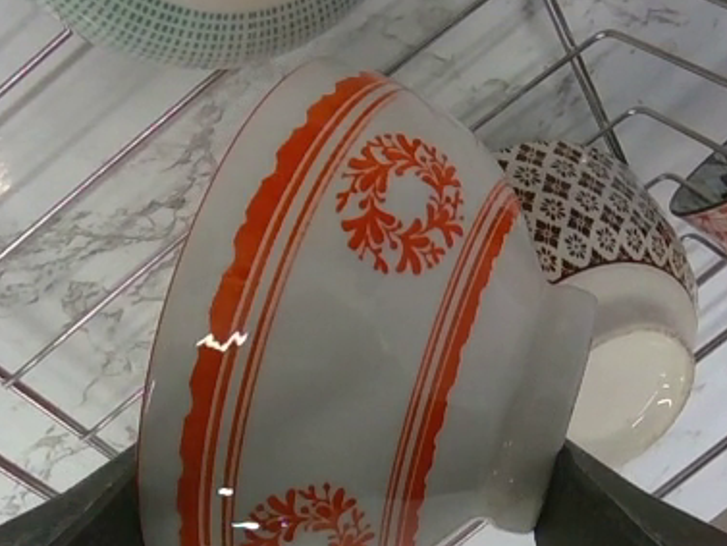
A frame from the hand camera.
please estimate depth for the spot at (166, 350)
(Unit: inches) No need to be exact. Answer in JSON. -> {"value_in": 4}
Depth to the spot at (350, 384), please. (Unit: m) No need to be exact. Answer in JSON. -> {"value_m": 0.11}
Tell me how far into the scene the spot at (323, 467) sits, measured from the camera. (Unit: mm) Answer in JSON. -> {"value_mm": 111}
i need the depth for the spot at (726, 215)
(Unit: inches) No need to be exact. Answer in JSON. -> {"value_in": 8}
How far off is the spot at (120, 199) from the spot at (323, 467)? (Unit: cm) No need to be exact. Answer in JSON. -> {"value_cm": 15}
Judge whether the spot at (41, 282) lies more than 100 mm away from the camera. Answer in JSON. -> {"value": true}
